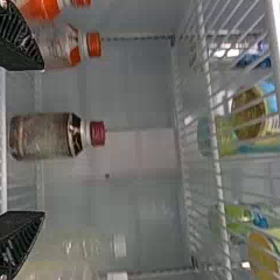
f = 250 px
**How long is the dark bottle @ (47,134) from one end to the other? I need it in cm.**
12.5 cm

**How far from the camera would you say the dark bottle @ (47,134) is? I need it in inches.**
13.2 in

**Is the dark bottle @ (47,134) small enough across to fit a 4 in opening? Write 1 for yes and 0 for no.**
1

